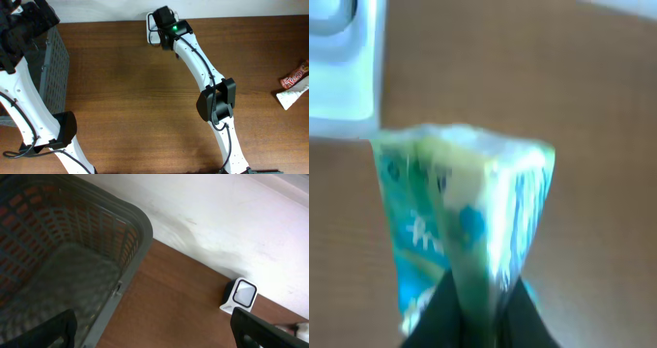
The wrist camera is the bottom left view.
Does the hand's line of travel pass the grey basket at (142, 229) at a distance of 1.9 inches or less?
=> yes
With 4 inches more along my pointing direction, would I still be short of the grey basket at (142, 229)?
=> yes
